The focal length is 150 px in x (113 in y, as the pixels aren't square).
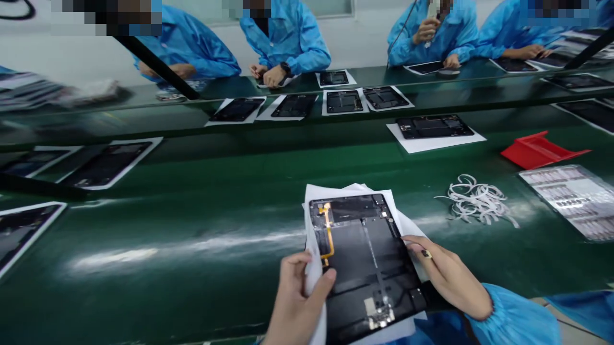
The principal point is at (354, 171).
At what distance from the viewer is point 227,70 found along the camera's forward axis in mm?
902

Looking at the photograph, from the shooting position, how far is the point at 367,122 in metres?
0.578

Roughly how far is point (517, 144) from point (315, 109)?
27.56 inches

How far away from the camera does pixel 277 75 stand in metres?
0.739

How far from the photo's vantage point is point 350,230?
265mm

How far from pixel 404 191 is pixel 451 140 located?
298 millimetres

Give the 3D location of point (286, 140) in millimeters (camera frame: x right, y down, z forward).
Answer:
(-240, -145, 526)

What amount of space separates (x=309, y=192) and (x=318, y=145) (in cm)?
27.1

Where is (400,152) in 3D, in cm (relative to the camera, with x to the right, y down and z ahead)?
(14.2, -7.8, 46.3)

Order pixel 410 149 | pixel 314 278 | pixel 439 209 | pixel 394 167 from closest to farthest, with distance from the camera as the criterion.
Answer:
pixel 314 278 < pixel 439 209 < pixel 394 167 < pixel 410 149

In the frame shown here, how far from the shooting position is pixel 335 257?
23.4 cm

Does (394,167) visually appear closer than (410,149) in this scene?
Yes

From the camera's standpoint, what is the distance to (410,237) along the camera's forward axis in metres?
0.257

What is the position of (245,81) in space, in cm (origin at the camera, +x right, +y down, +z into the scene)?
(-73.6, -80.4, 100.4)

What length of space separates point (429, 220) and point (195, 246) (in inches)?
20.23

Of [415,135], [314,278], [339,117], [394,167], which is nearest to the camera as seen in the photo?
[314,278]

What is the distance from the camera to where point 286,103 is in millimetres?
691

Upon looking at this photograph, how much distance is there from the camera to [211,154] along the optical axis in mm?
481

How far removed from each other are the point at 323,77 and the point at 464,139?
0.869 m

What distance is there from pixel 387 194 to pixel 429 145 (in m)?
0.266

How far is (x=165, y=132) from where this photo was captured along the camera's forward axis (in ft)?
1.817

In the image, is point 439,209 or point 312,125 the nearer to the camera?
point 439,209

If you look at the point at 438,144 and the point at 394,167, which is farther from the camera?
the point at 438,144
